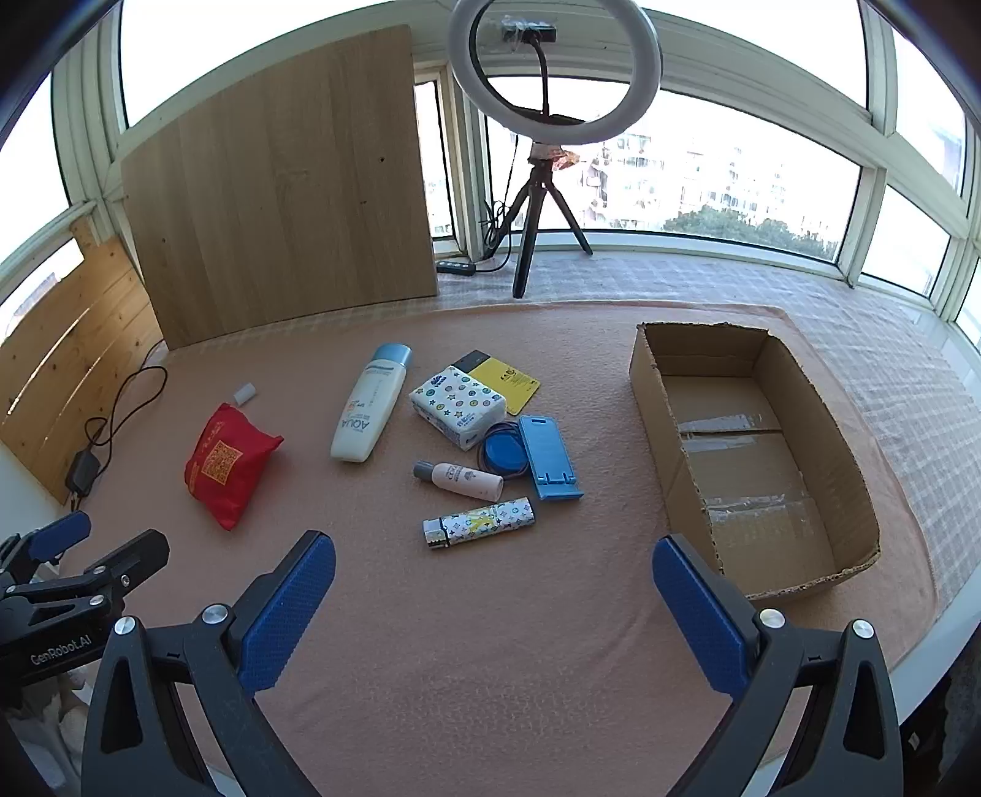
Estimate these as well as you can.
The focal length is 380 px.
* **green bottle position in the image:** Not in this picture
* **white AQUA bottle (x, y):** 368,405
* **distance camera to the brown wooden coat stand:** Not visible
* **pixel of the open cardboard box:** 653,423
